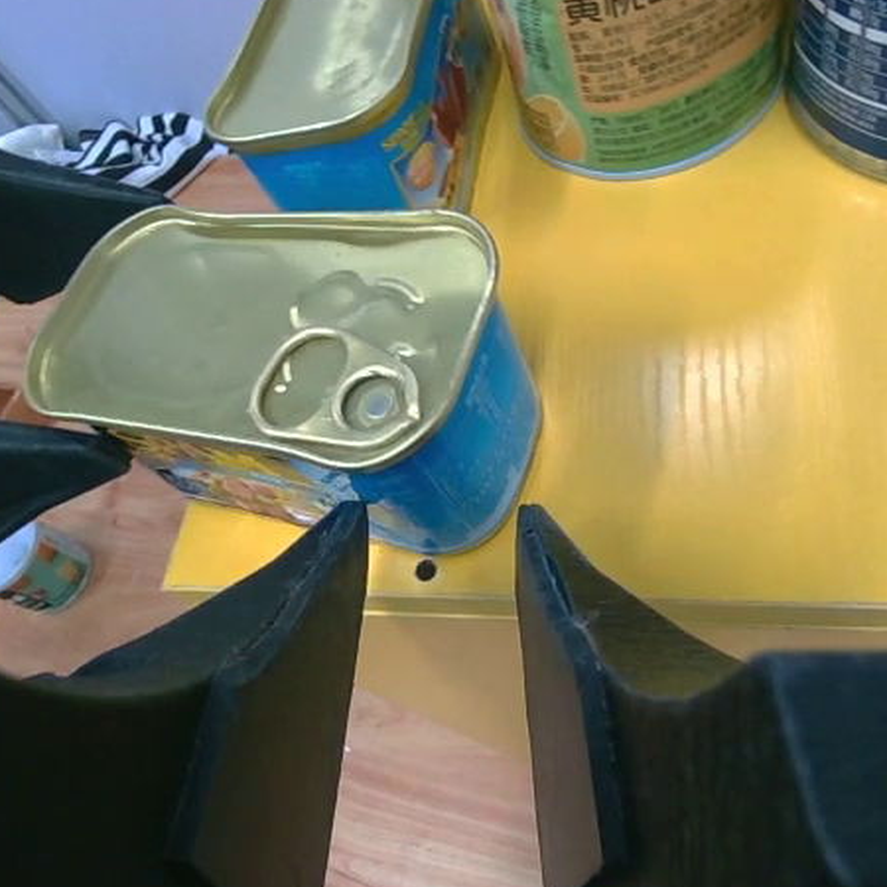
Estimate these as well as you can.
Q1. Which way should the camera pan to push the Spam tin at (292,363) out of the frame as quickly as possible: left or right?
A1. right

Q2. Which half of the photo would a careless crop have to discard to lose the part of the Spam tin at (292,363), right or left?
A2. left

